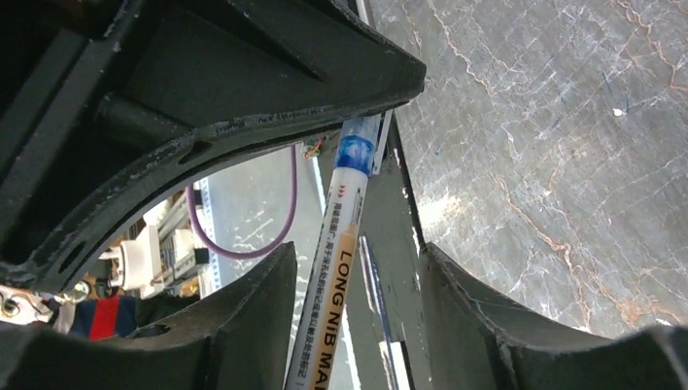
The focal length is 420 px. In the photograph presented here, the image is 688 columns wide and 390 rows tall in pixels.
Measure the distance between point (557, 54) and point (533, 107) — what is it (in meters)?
0.032

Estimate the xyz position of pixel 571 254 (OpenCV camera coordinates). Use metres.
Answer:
(0.133, 0.035, 0.238)

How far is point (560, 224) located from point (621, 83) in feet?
0.274

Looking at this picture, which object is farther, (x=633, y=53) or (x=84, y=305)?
(x=84, y=305)

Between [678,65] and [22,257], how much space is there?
10.24 inches

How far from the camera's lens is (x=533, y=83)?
257mm

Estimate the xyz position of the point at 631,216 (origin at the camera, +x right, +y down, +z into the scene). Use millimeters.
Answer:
(151, 11, 212)

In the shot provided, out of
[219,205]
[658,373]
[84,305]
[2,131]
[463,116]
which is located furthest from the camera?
[84,305]

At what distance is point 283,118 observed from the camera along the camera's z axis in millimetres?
112

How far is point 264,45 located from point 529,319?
9.4 cm

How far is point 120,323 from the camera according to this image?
973mm

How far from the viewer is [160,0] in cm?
10.0

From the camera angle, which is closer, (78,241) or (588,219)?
(78,241)

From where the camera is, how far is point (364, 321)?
1.289ft

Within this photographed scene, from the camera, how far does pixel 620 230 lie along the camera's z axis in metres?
0.217

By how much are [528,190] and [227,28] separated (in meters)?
0.212

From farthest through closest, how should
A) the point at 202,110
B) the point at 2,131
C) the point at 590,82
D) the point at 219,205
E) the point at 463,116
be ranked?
the point at 219,205 > the point at 463,116 > the point at 590,82 > the point at 202,110 > the point at 2,131

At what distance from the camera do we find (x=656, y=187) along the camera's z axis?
20.3 cm

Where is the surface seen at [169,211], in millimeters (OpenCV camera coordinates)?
(-353, 34, 866)

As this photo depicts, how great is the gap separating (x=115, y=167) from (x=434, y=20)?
28.7cm

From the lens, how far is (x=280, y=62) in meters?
0.119

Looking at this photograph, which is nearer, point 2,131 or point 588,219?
point 2,131

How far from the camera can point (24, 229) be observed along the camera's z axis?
76mm
